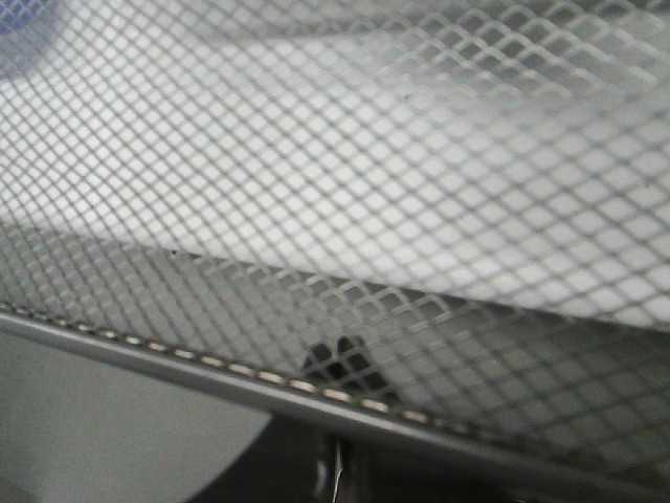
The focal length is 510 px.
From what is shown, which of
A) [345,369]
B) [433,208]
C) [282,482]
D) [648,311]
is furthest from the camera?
[433,208]

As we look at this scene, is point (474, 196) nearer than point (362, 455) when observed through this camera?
No

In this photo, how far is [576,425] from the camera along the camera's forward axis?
107 millimetres

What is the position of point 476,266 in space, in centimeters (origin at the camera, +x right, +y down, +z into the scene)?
(4.0, 0.8, 14.3)

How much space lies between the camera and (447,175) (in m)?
0.15

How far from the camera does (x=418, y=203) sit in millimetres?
152

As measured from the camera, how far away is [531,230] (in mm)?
139

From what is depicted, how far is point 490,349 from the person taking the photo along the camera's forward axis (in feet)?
0.39

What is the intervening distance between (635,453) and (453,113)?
0.10 m

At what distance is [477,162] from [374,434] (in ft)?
0.30

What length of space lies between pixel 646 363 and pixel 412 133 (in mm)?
84

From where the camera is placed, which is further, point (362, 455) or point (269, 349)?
point (269, 349)

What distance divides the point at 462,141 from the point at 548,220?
0.03m

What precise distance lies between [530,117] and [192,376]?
0.11 metres

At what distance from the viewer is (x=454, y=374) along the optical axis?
0.382ft

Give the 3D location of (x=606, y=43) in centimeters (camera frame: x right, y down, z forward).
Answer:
(7.3, -5.2, 13.8)

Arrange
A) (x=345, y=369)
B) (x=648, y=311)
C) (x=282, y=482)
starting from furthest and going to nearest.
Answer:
(x=648, y=311)
(x=345, y=369)
(x=282, y=482)

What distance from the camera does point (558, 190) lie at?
137 millimetres

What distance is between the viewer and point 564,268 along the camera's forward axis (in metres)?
0.14

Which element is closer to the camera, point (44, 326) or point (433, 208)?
point (44, 326)

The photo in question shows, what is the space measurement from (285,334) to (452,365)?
0.04 metres

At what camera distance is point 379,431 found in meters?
0.08

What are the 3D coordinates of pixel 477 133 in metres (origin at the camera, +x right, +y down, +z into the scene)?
(0.041, -0.030, 0.147)
